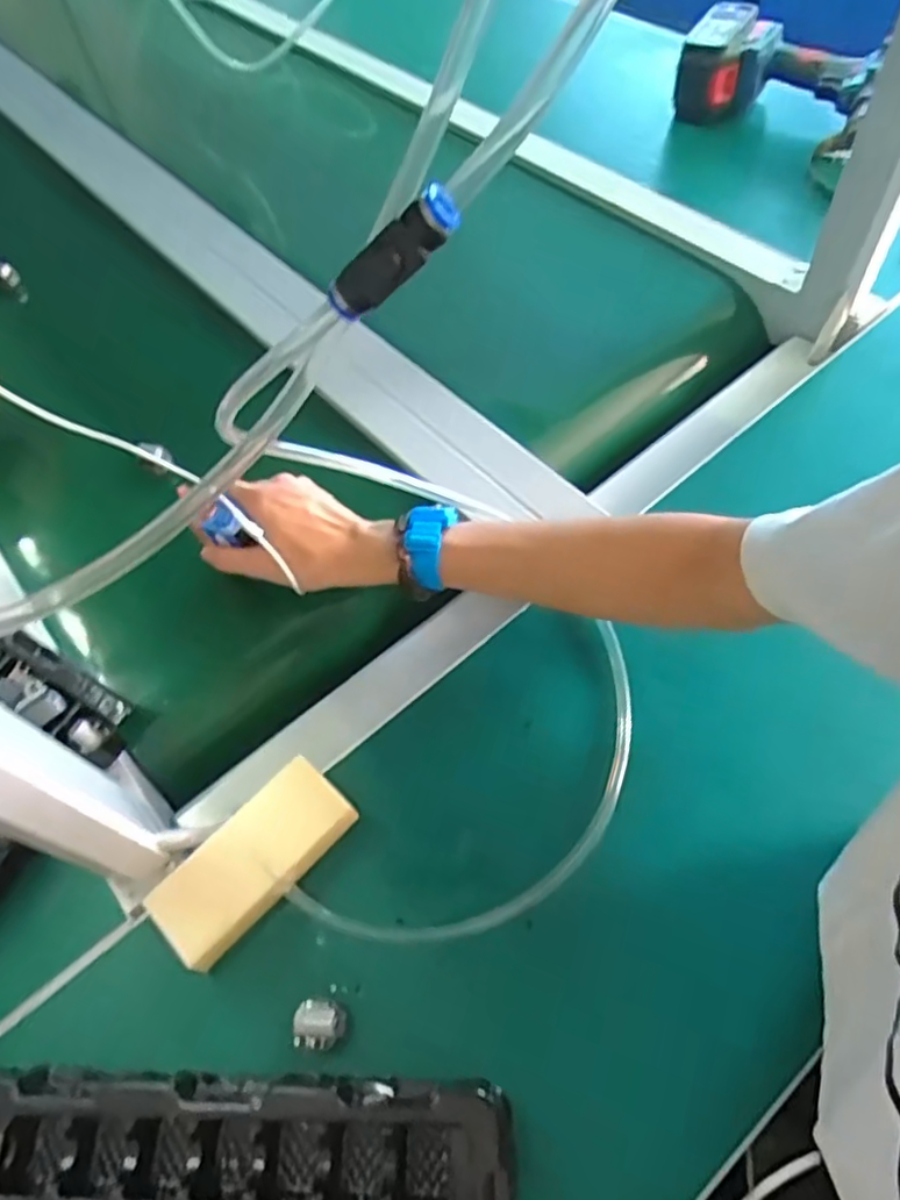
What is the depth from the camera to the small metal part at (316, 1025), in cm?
39.6
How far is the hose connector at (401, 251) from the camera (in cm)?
22.4
